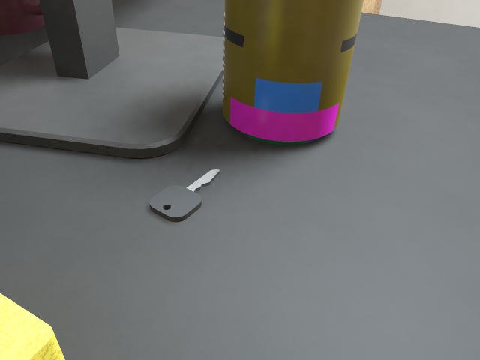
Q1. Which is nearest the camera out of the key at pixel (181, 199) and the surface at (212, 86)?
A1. the key at pixel (181, 199)

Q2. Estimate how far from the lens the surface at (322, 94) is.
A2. approximately 22.2 centimetres

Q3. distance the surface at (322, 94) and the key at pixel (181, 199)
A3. approximately 10.0 centimetres

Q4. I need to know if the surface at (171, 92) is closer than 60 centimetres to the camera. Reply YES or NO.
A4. YES

